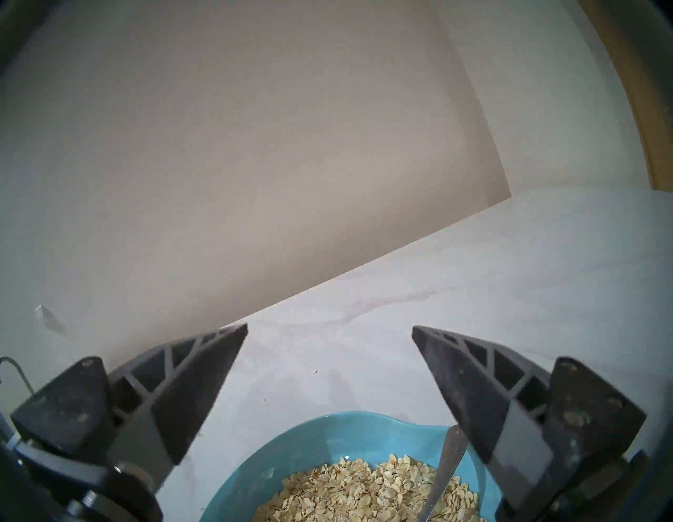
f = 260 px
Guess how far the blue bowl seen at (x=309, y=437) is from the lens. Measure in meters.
0.227

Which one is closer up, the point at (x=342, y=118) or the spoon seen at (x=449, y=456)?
spoon seen at (x=449, y=456)

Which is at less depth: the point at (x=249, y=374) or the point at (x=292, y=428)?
point at (x=292, y=428)

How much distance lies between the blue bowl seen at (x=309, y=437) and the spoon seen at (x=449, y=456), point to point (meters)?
0.132

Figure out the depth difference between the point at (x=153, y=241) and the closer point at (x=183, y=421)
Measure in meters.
0.834

